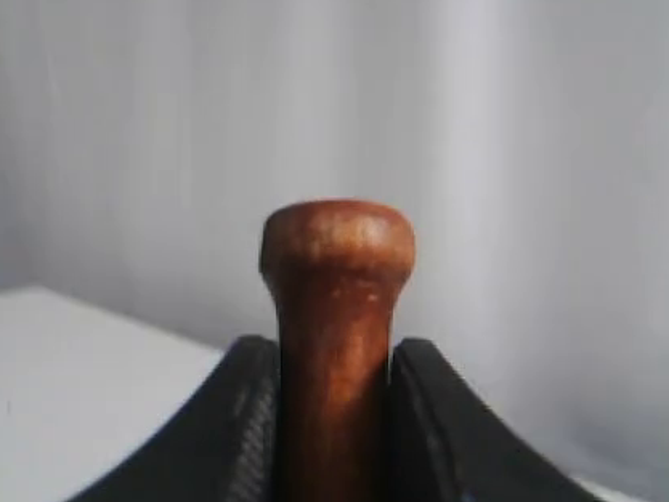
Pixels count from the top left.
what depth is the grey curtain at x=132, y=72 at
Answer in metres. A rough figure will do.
Roughly 0.90 metres.
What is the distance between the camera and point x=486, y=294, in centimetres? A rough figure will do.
68 centimetres, roughly.
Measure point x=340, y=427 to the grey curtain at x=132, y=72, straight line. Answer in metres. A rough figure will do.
Somewhere around 0.86 metres.
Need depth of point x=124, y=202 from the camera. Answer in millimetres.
About 950 millimetres.
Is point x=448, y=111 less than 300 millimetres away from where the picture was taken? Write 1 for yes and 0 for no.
0
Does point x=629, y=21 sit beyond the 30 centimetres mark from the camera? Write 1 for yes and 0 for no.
1
